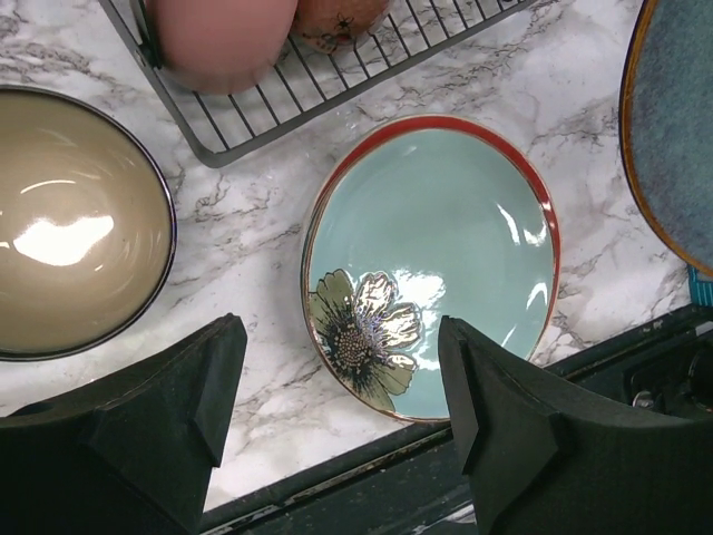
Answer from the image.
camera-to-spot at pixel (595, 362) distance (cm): 41
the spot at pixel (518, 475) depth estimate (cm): 8
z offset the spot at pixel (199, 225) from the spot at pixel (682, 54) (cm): 14
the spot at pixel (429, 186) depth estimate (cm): 30
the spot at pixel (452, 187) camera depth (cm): 31
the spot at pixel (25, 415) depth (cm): 7
